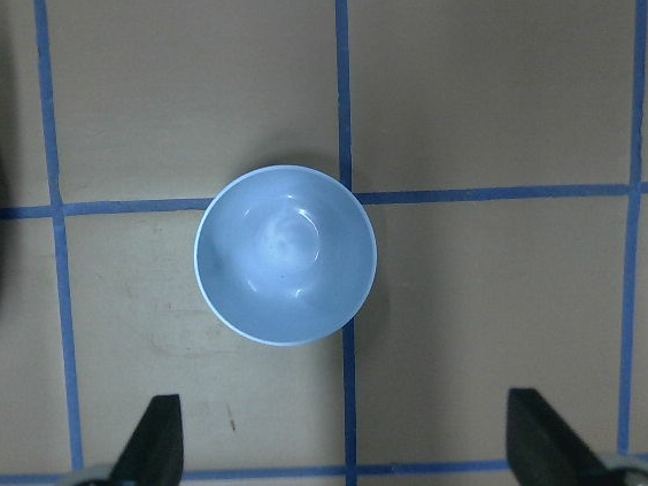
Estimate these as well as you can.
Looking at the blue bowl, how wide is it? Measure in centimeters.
14.2 centimeters.

